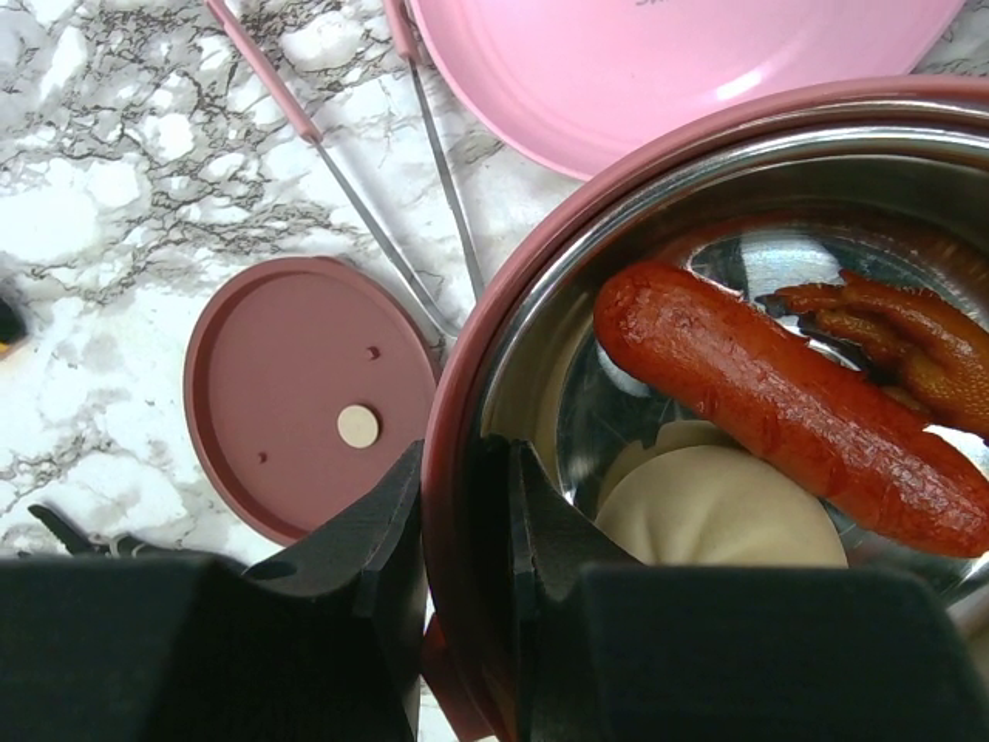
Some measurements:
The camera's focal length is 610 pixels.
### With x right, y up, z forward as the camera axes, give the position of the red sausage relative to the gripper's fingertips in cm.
(4.1, 2.8, -3.2)

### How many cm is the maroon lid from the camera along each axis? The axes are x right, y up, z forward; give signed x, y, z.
(-9.1, 0.3, 29.4)

